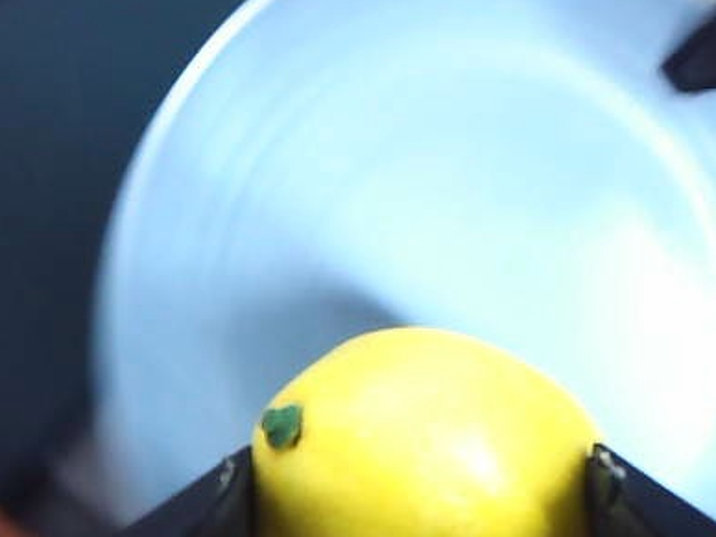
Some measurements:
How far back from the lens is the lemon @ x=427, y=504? 4.5 in
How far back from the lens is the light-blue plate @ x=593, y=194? 9.0 in
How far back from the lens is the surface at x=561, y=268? 8.9 in
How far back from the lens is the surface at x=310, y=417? 4.9 in
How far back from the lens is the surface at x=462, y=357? 5.1 in
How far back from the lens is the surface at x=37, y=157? 13.8 in
